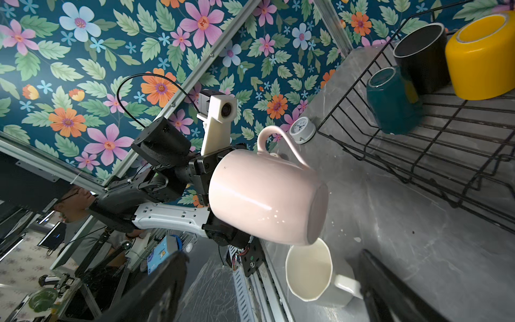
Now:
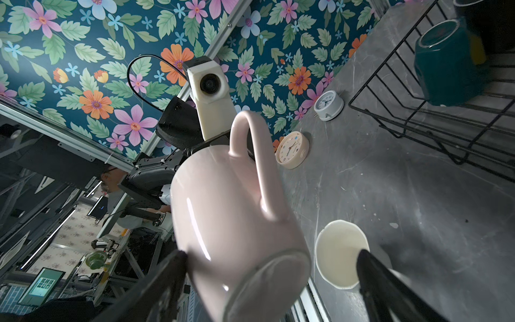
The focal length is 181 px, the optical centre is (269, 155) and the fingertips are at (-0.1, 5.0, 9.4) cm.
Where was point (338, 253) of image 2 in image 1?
[308, 268]
